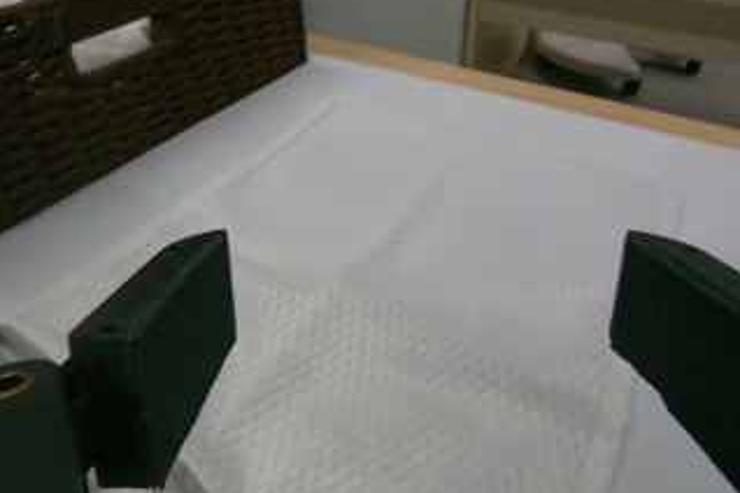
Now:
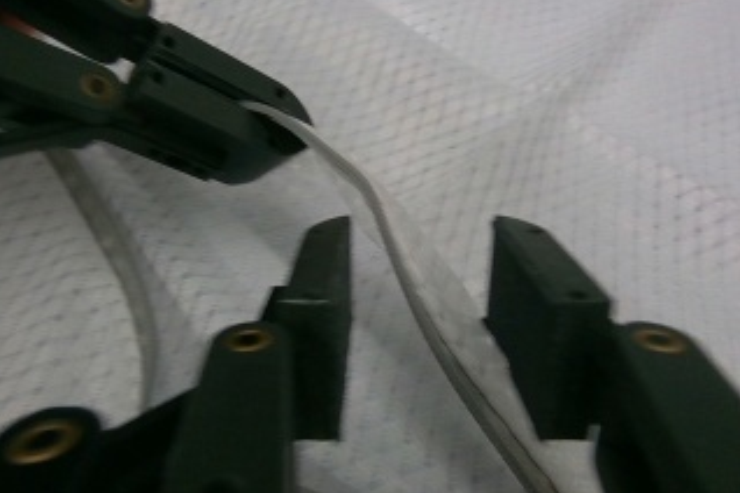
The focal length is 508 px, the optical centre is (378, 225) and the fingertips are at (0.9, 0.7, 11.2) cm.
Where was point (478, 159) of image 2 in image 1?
[290, 350]
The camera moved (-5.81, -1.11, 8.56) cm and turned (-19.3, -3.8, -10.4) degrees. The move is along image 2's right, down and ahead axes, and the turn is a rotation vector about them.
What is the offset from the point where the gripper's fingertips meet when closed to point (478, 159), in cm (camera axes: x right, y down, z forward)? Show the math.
Match in image 1: (290, 350)
Lens distortion: small
Corrected for the turn = (290, 350) rotated by (19.3, 3.8, 10.4) degrees = (321, 162)
Shift in x = 321 - 478 = -157 px
Pixels from centre = 321 - 378 = -57 px
Depth = (focal length * move right - pixels from centre * move ahead) / shift = (508 * (-5.81) - (-57) * 8.56) / (-157) = (-2951.48 - (-487.92)) / (-157) = -2463.56 / (-157) = 15.7 cm
Right of the camera = (x - centre x) * depth / focal length = (478 - 378) * 15.7 / 508 = 3.1 cm
Down from the camera = (y - centre y) * depth / focal length = (159 - 225) * 15.7 / 508 = -2.0 cm
Offset = (right, down, depth) - fingertips = (3.1, -2.0, 15.7) - (0.9, 0.7, 11.2) = (2.2, -2.7, 4.5) cm
Between the fingers? no
